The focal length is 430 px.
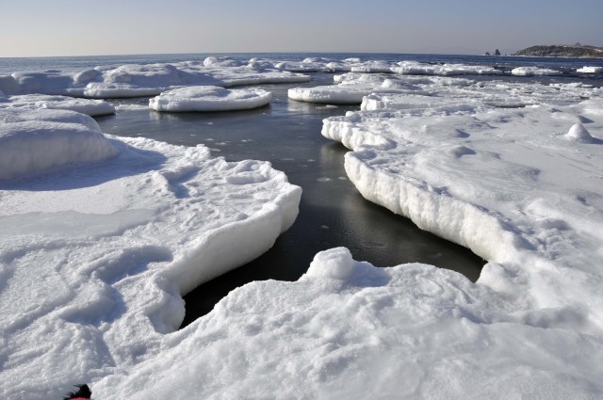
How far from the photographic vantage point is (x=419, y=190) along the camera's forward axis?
4918mm

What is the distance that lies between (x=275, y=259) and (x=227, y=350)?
2120 millimetres

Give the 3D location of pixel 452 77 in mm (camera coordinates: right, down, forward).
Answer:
(10388, -8414, 29766)

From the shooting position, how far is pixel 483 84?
22.2 m

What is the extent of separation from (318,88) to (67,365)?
1545 cm

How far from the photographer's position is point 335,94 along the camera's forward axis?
16172mm

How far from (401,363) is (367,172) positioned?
384 cm

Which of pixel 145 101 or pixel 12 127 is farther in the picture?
pixel 145 101

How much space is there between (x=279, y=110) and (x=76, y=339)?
1281 centimetres

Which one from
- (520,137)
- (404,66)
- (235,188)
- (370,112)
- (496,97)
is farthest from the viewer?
(404,66)

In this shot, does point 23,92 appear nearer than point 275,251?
No

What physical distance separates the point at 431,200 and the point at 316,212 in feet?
5.09

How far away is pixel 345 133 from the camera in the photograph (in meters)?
8.82

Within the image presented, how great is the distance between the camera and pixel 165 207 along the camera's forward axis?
4.73 m

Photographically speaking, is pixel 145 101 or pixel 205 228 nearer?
pixel 205 228

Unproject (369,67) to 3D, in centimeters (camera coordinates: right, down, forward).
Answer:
(650, -1264, 4122)

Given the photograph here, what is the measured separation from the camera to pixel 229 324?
263cm

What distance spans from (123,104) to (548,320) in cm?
1694

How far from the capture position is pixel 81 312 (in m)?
2.91

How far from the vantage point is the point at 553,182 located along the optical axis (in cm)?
508

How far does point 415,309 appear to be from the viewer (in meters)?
2.67

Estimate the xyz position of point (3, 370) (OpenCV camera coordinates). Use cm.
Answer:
(-164, 94, 238)

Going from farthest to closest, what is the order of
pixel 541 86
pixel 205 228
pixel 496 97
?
pixel 541 86 > pixel 496 97 > pixel 205 228
